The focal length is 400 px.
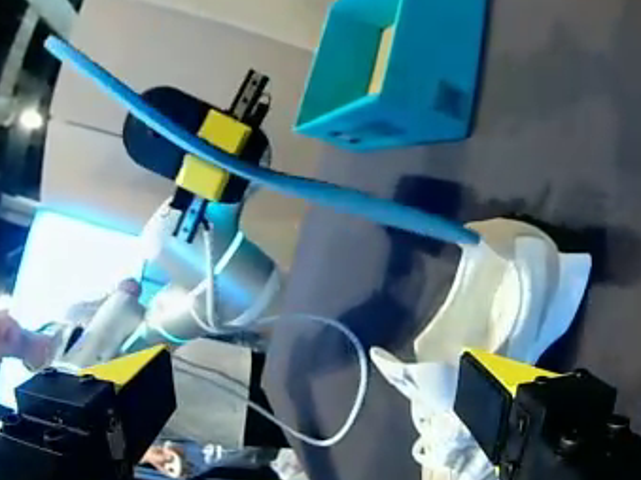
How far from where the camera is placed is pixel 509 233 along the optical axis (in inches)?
11.05

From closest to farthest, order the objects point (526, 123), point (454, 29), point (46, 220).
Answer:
1. point (526, 123)
2. point (454, 29)
3. point (46, 220)

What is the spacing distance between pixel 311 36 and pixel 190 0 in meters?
0.627

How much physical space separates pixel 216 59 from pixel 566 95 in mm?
1706

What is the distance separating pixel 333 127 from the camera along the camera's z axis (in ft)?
2.101

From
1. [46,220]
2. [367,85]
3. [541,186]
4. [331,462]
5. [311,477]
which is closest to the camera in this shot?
[541,186]

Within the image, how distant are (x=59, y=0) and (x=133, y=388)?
6.759m

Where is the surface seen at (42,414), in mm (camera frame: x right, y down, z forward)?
(-60, 39, 65)

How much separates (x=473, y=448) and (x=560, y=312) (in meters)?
0.134

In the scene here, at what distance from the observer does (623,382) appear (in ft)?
0.764

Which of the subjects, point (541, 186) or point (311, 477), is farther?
point (311, 477)

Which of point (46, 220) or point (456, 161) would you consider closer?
point (456, 161)

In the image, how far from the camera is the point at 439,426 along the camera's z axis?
0.921ft

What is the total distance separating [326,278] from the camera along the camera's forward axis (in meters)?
0.823

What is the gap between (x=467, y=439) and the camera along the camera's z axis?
0.275 metres

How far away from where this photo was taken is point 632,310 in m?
0.242

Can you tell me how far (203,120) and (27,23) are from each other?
6523mm

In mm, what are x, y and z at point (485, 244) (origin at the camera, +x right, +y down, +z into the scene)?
(122, 5, 279)

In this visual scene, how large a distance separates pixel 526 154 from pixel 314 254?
593 mm

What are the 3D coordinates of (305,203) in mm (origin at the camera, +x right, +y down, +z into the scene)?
(-80, -196, 2118)

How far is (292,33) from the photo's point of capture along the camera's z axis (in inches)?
68.93

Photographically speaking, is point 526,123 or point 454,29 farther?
point 454,29

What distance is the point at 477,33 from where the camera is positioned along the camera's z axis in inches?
18.73
